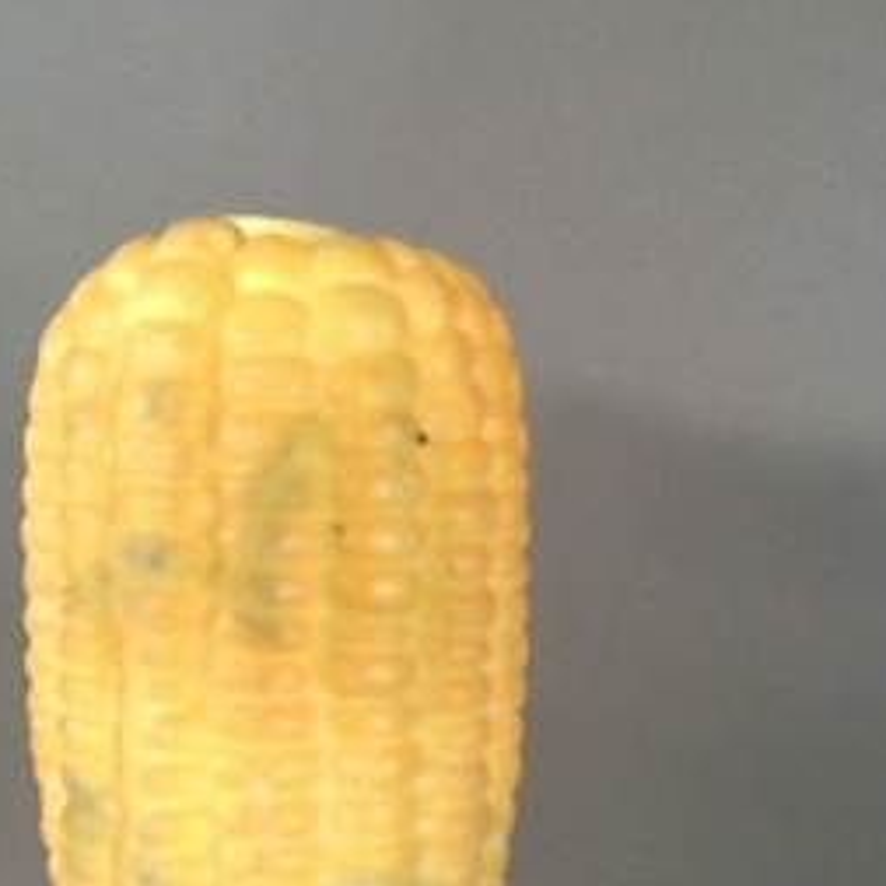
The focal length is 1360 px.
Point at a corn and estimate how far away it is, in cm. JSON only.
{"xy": [278, 492], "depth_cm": 11.2}
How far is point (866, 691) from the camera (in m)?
0.35
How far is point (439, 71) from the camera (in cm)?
32.0
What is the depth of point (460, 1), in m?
0.32
